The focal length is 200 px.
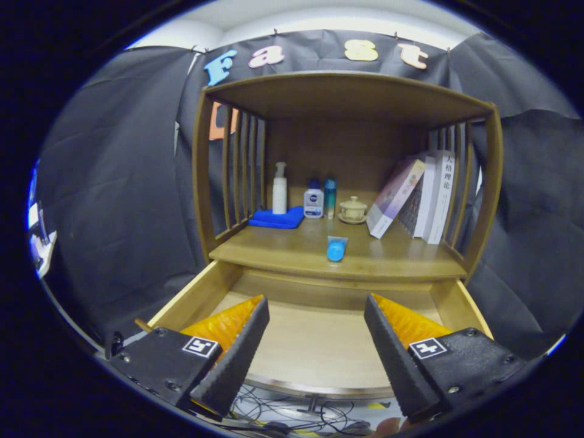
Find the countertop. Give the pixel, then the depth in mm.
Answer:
(267,249), 412 mm

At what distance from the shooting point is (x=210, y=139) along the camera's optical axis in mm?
964

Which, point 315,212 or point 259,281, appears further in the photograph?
point 315,212

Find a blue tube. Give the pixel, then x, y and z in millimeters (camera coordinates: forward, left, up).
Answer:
(336,249), at (347, -81, -65)

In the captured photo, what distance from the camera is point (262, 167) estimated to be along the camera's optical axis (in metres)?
0.618

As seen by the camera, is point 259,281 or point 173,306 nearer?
point 173,306

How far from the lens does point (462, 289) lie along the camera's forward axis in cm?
23.6

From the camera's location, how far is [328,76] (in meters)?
0.242

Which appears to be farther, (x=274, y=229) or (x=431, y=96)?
(x=274, y=229)

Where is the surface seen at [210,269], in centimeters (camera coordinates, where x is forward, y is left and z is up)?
(36.1, 17.0, -11.5)

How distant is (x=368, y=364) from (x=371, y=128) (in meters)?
0.703

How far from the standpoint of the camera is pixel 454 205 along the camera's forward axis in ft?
1.173

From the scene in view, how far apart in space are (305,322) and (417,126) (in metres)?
0.675

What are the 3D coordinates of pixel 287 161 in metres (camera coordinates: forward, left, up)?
(0.629, 0.020, 0.219)

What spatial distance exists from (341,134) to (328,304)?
1.834 ft

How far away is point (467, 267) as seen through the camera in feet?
0.835

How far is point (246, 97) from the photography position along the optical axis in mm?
347

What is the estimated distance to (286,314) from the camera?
364 millimetres

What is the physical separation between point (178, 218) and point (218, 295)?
917 mm

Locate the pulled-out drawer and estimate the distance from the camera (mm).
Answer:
(316, 347), 274 mm
